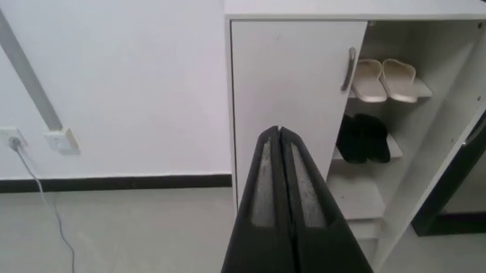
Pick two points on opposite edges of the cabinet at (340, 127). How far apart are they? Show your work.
Actual span ≈ 53.5 cm
Opposite edges: (231, 127), (472, 127)
Span in pixels = 472 − 231 = 241 px
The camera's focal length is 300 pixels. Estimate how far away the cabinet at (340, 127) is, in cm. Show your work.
Distance = focal length × actual span / span in pixels = 300 × 53.5 / 241 = 66.6 cm
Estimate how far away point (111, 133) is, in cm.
104.7
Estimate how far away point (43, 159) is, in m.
1.112
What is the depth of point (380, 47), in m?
0.903
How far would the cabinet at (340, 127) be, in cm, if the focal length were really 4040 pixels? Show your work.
Distance = focal length × actual span / span in pixels = 4040 × 53.5 / 241 = 896.8 cm
